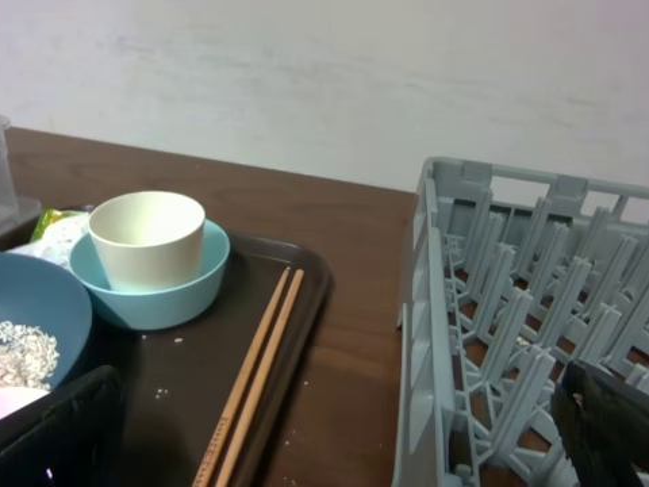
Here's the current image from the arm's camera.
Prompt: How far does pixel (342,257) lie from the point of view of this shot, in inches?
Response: Around 17.8 inches.

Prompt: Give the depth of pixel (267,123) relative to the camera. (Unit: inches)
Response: Around 24.0 inches.

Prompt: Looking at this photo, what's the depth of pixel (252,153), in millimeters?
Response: Around 635 millimeters.

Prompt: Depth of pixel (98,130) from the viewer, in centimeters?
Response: Around 66.7 centimeters.

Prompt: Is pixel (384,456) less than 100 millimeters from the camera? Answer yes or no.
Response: No.

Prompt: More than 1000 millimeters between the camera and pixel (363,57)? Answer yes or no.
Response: No.

